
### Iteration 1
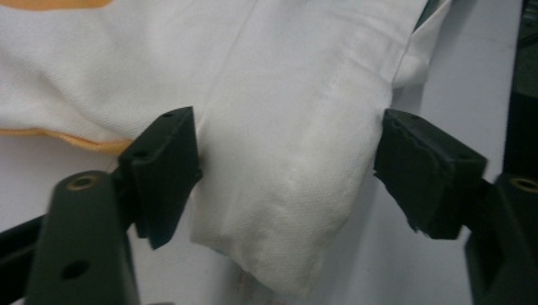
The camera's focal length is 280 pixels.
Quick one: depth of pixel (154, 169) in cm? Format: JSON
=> {"answer_cm": 7.6}
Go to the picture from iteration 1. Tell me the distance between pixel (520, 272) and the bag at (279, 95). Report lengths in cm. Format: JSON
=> {"answer_cm": 8.4}

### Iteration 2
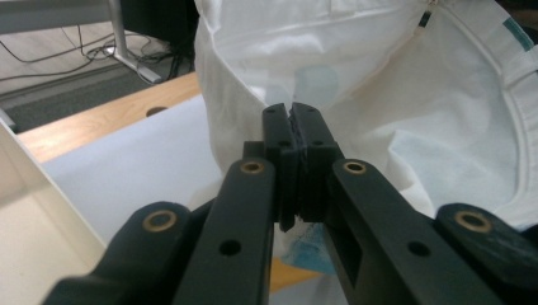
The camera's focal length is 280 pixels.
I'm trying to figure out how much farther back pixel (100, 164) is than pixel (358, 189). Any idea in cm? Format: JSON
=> {"answer_cm": 30.2}
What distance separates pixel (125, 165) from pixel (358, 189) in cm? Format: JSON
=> {"answer_cm": 38.1}
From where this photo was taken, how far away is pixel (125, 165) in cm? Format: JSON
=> {"answer_cm": 38.0}
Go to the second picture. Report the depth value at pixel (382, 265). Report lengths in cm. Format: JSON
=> {"answer_cm": 5.4}
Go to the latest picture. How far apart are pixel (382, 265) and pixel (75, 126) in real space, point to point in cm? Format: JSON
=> {"answer_cm": 51.7}
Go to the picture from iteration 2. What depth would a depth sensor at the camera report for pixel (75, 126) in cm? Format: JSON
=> {"answer_cm": 44.2}
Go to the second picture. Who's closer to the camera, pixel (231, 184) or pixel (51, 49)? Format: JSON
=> {"answer": "pixel (231, 184)"}
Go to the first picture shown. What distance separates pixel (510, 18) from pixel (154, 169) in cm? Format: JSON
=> {"answer_cm": 23.6}
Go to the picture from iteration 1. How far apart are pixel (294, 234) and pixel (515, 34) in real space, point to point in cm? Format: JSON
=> {"answer_cm": 20.0}
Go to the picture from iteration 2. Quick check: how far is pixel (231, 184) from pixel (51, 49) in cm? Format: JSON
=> {"answer_cm": 220.7}
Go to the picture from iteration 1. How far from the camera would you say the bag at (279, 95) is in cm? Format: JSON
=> {"answer_cm": 10.7}
